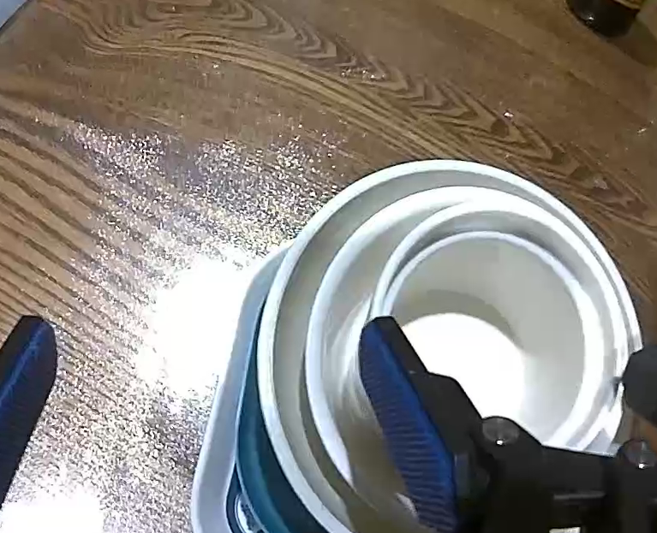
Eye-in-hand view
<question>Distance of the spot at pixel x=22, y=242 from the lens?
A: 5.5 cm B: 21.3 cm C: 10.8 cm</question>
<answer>B</answer>
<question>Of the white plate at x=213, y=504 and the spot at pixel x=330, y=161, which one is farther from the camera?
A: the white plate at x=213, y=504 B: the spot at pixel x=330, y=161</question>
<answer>B</answer>
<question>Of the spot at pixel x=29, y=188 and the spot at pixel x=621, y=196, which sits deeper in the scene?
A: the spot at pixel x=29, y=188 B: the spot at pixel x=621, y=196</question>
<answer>B</answer>
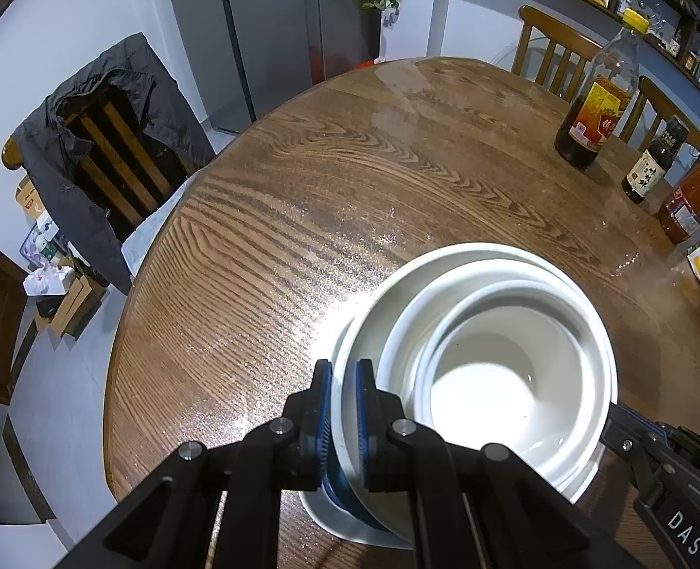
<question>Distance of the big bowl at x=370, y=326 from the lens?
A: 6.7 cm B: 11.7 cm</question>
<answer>B</answer>
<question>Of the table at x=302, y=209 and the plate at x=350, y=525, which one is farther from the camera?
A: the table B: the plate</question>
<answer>A</answer>
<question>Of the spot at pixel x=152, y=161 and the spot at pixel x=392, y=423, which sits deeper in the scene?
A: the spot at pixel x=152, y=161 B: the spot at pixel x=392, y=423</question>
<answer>A</answer>
